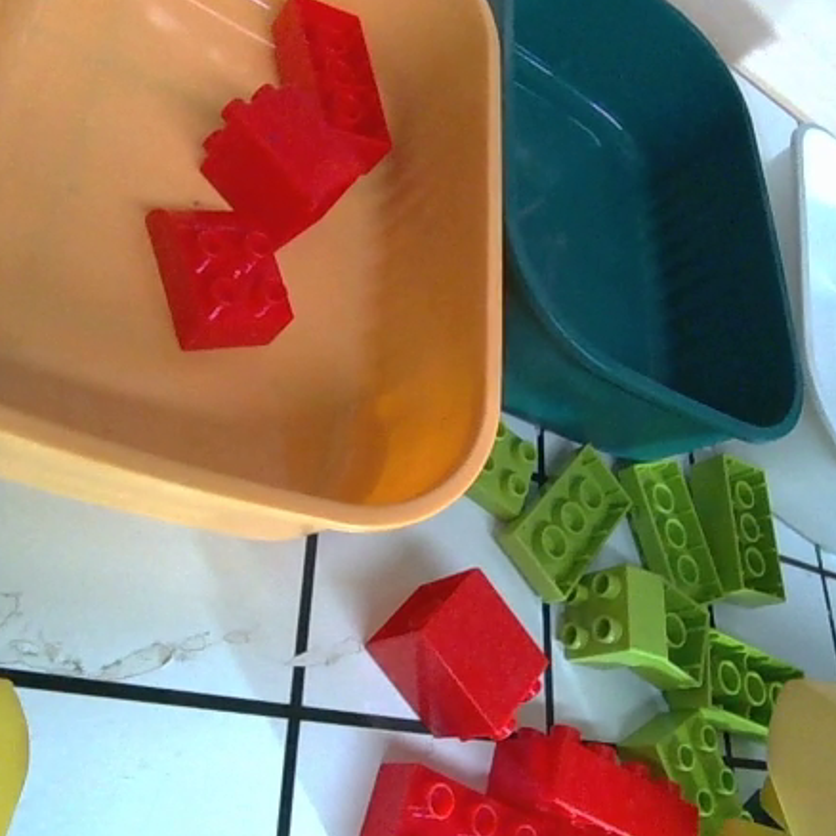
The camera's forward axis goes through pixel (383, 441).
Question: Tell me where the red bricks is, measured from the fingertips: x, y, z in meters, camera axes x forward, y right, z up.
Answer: (0.125, 0.019, -0.026)

